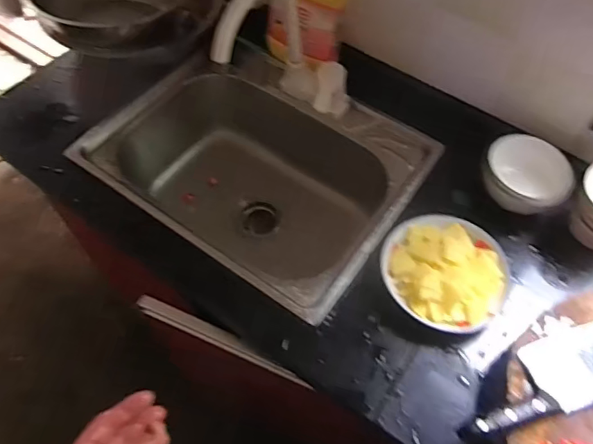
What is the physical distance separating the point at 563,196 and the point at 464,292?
0.220 metres

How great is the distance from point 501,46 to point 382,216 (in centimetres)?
33.4

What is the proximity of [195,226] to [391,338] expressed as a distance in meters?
0.469

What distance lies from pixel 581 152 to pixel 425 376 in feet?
1.426

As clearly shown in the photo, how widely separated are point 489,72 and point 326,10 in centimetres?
29.8

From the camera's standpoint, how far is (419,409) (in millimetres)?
682

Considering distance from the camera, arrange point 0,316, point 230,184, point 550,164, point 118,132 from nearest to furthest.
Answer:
1. point 550,164
2. point 118,132
3. point 230,184
4. point 0,316

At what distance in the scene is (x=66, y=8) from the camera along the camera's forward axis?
3.088 ft

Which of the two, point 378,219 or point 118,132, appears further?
point 118,132

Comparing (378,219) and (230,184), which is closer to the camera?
(378,219)

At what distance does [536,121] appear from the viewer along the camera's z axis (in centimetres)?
81.8

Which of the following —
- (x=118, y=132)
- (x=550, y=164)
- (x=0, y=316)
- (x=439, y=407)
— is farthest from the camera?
(x=0, y=316)

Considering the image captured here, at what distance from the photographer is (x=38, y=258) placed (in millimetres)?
1430

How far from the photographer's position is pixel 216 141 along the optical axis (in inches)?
41.23

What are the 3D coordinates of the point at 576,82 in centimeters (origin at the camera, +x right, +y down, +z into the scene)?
(42.5, -21.2, 74.8)

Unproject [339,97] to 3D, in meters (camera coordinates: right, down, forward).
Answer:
(0.076, -0.219, 0.888)

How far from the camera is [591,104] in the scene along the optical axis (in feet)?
2.470

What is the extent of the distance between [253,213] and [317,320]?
1.159 feet

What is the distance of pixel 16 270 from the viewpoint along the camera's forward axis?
55.55 inches

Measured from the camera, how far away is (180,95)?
3.181 feet

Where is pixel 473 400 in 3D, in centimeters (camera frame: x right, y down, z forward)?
(23.7, 23.8, 68.2)

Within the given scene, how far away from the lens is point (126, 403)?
0.471m

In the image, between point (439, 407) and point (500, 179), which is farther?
point (500, 179)
